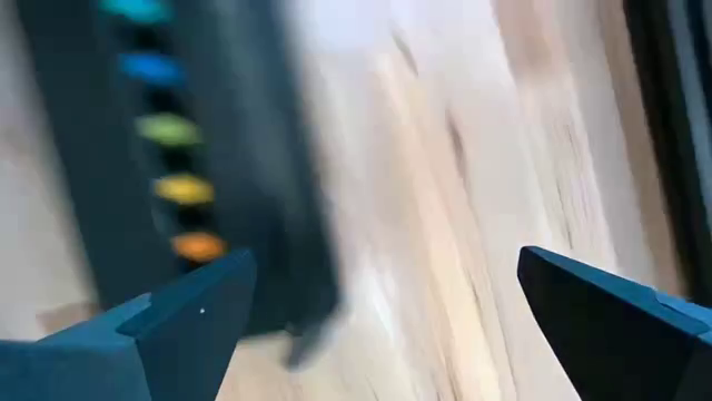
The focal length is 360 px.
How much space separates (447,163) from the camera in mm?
170

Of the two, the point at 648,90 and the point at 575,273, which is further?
the point at 648,90

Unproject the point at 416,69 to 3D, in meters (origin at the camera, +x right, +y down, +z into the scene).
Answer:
(0.028, -0.061, 0.165)

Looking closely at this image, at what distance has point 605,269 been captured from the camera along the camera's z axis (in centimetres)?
17.5

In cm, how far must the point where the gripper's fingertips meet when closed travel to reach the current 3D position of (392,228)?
6.6

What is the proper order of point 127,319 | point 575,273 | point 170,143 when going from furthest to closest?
point 170,143 → point 575,273 → point 127,319

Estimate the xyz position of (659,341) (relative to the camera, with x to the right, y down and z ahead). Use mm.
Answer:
(53, 24, 62)

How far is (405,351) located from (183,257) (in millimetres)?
116

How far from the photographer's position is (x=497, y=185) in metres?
0.171

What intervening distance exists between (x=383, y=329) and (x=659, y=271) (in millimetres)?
138

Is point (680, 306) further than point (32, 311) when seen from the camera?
No

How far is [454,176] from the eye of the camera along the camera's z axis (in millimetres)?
171

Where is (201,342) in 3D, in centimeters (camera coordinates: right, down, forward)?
(-3.3, 3.0, 7.6)

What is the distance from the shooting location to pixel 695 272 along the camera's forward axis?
0.560 ft

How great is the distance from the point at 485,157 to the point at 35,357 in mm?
167

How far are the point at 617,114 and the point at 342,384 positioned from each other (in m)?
0.188

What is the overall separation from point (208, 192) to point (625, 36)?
7.81 inches

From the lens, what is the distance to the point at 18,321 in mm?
184

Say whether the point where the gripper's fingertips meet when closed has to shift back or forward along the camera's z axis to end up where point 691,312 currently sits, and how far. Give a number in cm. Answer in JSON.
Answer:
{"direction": "back", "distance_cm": 4.3}

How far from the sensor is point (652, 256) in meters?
0.173

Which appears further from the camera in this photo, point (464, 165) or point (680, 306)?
point (464, 165)

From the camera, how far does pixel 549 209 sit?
172 millimetres

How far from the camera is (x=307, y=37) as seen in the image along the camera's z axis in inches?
6.47

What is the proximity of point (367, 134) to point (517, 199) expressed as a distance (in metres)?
0.079

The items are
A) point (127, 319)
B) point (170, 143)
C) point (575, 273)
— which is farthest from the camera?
point (170, 143)

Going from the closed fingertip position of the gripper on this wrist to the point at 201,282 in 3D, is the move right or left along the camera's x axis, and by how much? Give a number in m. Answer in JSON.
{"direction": "left", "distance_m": 0.045}

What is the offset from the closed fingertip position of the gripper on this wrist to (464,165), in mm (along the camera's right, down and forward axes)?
(41, -36, 61)
